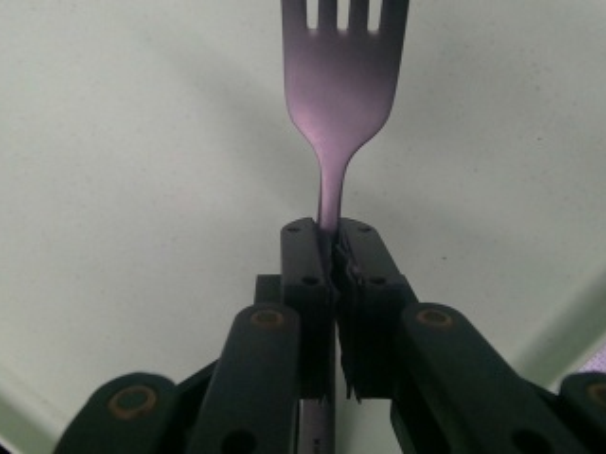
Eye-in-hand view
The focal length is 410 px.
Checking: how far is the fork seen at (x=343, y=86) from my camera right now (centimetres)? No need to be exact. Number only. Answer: 10
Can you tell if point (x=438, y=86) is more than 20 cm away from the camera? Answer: nope
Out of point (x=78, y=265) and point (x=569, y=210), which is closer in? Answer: point (x=569, y=210)
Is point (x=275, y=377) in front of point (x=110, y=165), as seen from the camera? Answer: yep
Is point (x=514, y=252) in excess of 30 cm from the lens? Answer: nope
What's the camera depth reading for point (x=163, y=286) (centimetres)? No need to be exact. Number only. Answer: 15
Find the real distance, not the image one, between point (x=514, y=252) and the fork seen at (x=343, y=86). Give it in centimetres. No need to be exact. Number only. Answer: 8
